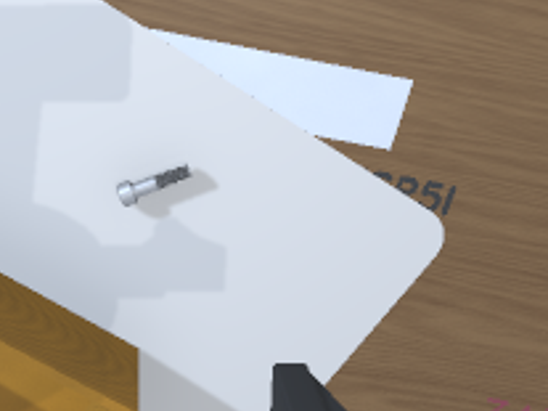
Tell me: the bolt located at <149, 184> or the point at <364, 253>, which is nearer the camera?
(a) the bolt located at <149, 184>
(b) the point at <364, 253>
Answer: (a) the bolt located at <149, 184>
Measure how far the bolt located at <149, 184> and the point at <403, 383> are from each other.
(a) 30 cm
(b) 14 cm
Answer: (b) 14 cm
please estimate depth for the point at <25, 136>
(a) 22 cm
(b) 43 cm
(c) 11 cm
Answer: (a) 22 cm
